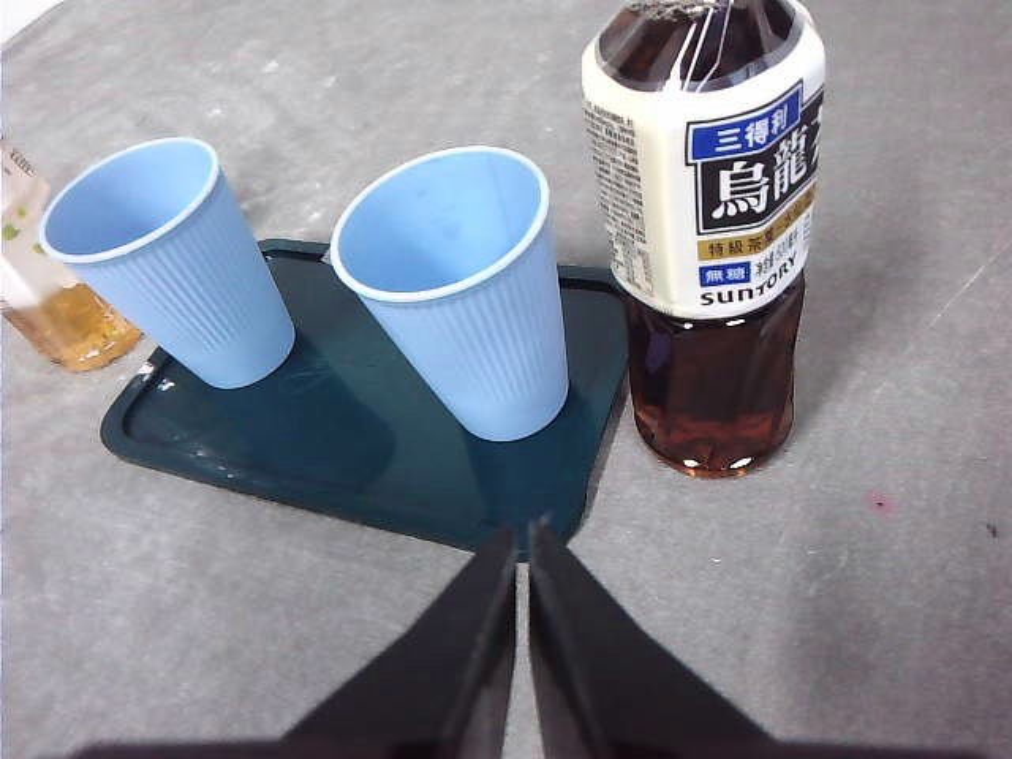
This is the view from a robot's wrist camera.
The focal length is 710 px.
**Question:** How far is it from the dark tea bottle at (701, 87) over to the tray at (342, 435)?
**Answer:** 23.7 cm

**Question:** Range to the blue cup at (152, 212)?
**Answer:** 35.0 cm

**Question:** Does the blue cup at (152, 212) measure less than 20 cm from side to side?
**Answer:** Yes

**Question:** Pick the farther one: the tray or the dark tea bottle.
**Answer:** The tray

